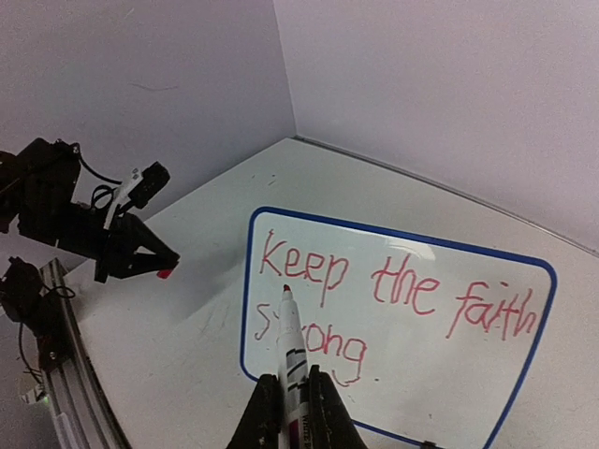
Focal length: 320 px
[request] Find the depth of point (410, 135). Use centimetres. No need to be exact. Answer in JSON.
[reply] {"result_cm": 67}
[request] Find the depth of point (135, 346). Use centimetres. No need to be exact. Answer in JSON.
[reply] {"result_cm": 45}
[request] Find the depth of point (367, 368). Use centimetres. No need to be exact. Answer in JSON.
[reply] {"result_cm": 29}
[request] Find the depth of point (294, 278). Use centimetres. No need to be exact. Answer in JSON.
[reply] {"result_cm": 32}
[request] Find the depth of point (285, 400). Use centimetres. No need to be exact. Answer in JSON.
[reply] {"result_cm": 8}
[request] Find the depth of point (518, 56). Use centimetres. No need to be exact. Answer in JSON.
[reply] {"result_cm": 39}
